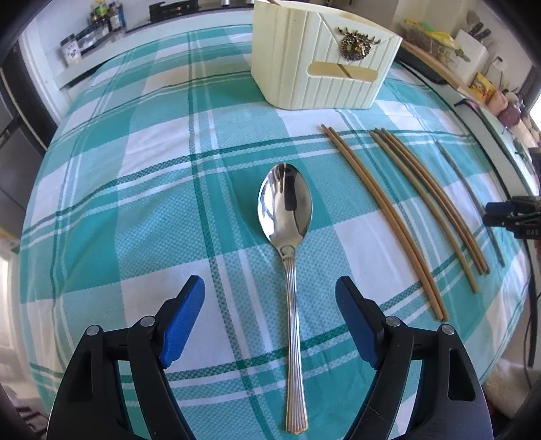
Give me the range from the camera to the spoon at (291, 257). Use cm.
14.7
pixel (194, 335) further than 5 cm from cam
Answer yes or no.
Yes
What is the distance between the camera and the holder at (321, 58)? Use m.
0.157
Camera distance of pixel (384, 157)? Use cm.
20.1
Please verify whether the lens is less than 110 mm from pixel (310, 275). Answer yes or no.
No
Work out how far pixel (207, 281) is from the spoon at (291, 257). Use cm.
6.2
